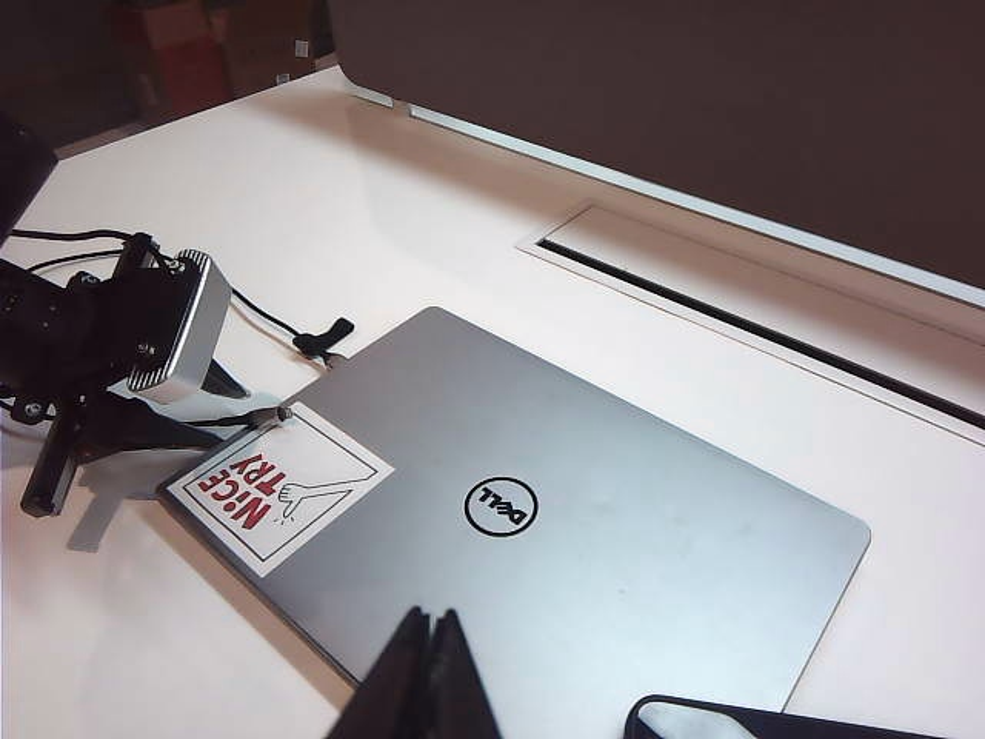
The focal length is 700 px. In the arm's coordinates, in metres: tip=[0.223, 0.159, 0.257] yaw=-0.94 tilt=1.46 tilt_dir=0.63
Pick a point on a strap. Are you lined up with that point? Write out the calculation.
Strap: pixel (311, 341)
Going straight down, the gripper lands: below the picture
Offset right in the picture ≈ -0.133 m
Offset up in the picture ≈ 0.359 m
Picture right, in the arm's axes = (cos(yaw), sin(yaw)) = (cos(-0.94), sin(-0.94)) = (0.590, -0.808)
Picture up, in the arm's axes = (-sin(yaw), cos(yaw)) = (0.808, 0.590)
Move = offset right · picture right + offset up · picture up = -0.133 · (0.590, -0.808) + 0.359 · (0.808, 0.590) = (0.212, 0.319) m
New position = tip + move = (0.223, 0.159) + (0.212, 0.319) = (0.435, 0.478) m
Distance to move = √(0.212² + 0.319²) = 0.383 m
Lined up (within 0.02 m)? 0.383 ≥ 0.02, so no
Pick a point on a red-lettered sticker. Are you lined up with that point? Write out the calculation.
Red-lettered sticker: pixel (277, 487)
Going straight down, the gripper lands: below the picture
Offset right in the picture ≈ -0.117 m
Offset up in the picture ≈ 0.215 m
Picture right, in the arm's axes = (cos(yaw), sin(yaw)) = (cos(-0.94), sin(-0.94)) = (0.590, -0.808)
Picture up, in the arm's axes = (-sin(yaw), cos(yaw)) = (0.808, 0.590)
Move = offset right · picture right + offset up · picture up = -0.117 · (0.590, -0.808) + 0.215 · (0.808, 0.590) = (0.105, 0.221) m
New position = tip + move = (0.223, 0.159) + (0.105, 0.221) = (0.328, 0.380) m
Distance to move = √(0.105² + 0.221²) = 0.245 m
Lined up (within 0.02 m)? 0.245 ≥ 0.02, so no
